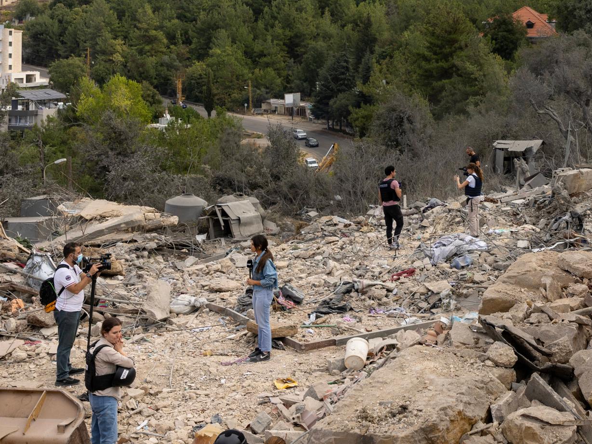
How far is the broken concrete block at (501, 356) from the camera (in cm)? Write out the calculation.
Edge pixels: (489, 346), (513, 365)
Real size ≈ 19.2 cm
Size in pixels = √((513 - 489)² + (365 - 346)²) = 31 px
Focal length ≈ 790 px
Depth = focal length × real size / size in pixels = 790 × 19.2 / 31 = 489.3 cm
